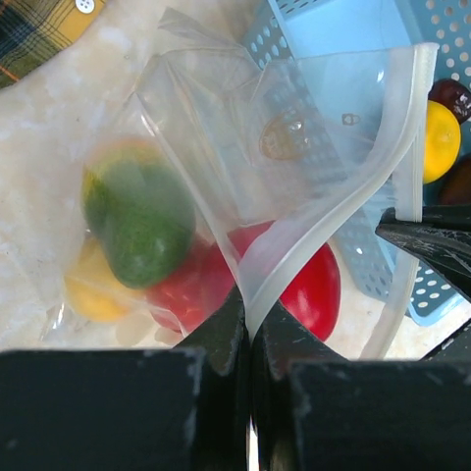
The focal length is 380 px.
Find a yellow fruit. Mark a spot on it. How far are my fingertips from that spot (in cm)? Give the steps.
Where the fingertips would meet: pixel (254, 285), depth ≈ 14.9 cm
Yellow fruit: pixel (442, 128), depth ≈ 33.5 cm
Ahead = object depth - fingertip depth = 33.5 - 14.9 = 18.6 cm
Right of the fingertips ≈ 16.6 cm
Down from the fingertips ≈ -11.4 cm
Straight-line distance = sqrt(ahead^2 + right^2 + down^2) = sqrt(18.6^2 + 16.6^2 + (-11.4)^2) = 27.4 cm
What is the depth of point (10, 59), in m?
0.27
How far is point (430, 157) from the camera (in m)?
0.34
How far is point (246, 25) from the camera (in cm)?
33.3
